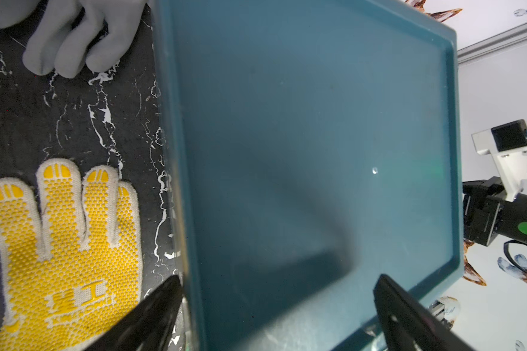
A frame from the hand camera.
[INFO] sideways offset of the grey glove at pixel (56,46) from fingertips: Left: 21 cm.
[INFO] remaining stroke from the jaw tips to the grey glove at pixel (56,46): 16 cm.
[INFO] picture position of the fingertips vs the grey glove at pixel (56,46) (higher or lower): Lower.
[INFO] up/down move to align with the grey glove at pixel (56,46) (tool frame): Up: 10 cm.
